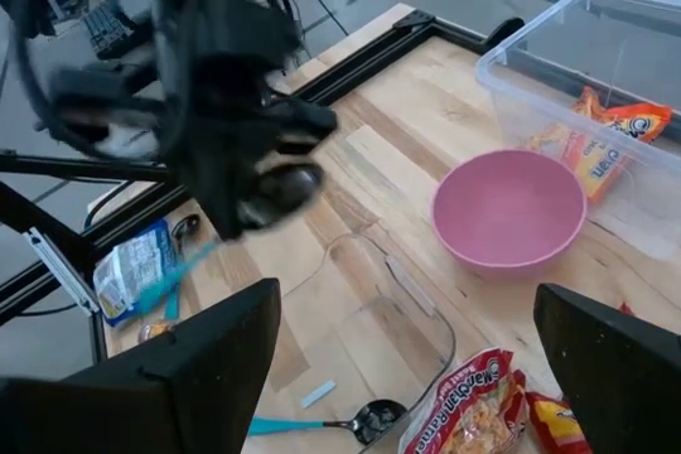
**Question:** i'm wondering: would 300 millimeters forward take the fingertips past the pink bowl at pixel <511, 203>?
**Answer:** No

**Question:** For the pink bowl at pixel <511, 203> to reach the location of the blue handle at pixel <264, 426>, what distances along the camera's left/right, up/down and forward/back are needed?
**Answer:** 271 millimeters left; 233 millimeters down; 48 millimeters back

